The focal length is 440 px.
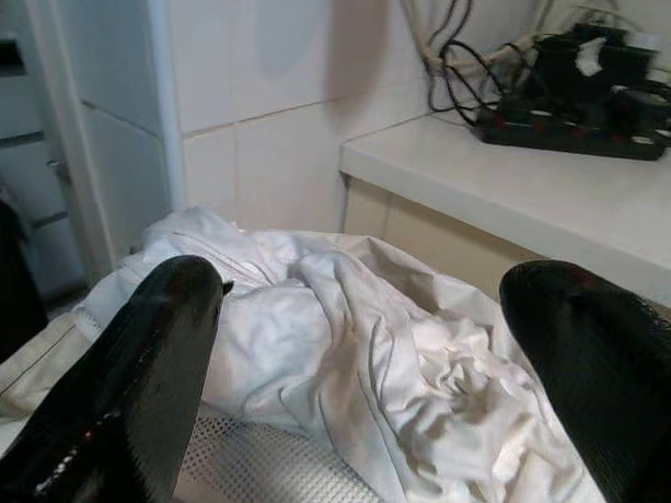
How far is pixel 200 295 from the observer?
8.8 cm

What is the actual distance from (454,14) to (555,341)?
575 mm

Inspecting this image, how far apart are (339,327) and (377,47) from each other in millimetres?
381

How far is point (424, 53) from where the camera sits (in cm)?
56.0

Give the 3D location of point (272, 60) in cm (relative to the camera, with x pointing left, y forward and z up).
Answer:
(5.5, 37.7, 16.4)

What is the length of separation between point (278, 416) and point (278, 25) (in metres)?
0.314

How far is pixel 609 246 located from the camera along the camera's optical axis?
380 mm

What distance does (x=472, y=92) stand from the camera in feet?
2.064

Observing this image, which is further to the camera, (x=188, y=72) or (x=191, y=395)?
(x=188, y=72)

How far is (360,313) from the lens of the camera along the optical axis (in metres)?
0.212

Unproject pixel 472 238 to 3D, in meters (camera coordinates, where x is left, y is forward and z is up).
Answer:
(-0.144, 0.465, 0.013)

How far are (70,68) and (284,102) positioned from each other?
18.4 cm

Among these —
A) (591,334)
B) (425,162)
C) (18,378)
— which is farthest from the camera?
(425,162)

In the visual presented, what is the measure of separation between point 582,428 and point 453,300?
27.9 centimetres

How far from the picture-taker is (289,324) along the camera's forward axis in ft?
0.693

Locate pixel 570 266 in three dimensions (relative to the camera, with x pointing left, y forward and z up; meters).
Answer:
(-0.047, 0.089, -0.003)

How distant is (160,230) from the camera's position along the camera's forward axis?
267mm

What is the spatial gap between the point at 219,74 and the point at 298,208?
18.5cm

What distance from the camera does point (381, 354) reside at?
0.194 metres

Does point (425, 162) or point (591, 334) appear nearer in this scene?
point (591, 334)

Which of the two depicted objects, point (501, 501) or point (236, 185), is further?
point (236, 185)

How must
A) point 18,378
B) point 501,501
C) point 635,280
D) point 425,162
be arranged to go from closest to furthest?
point 501,501 < point 18,378 < point 635,280 < point 425,162

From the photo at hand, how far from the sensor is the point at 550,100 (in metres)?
0.670
